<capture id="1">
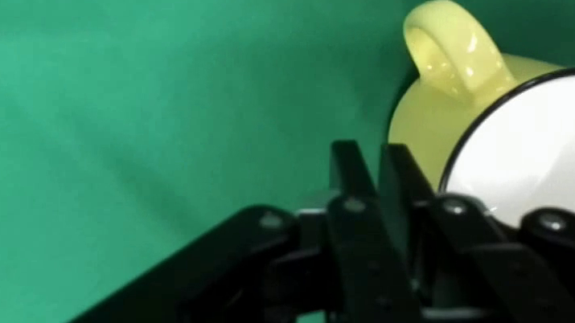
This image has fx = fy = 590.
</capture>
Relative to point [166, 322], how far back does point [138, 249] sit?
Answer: 204 mm
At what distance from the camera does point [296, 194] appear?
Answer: 296 mm
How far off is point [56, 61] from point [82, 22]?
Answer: 22 mm
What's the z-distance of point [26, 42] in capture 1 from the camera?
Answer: 256 mm
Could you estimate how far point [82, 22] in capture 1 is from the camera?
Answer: 256 mm
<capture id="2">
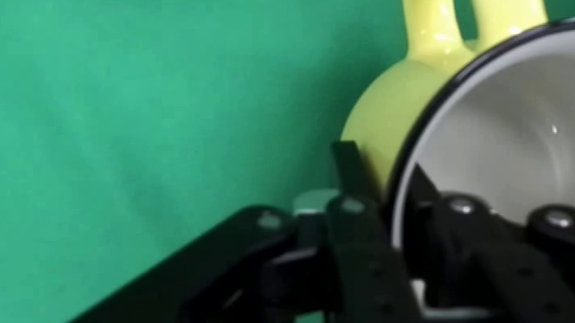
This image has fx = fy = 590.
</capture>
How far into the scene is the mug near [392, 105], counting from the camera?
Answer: 163 mm
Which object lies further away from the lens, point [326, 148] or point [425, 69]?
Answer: point [326, 148]
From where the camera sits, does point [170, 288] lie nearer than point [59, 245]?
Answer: yes
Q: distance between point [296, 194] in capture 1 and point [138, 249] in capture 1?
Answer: 83 mm
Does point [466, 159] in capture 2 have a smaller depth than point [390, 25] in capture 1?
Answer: yes
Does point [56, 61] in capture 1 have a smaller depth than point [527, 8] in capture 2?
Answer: no
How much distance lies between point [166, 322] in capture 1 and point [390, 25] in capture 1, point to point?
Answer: 211 mm
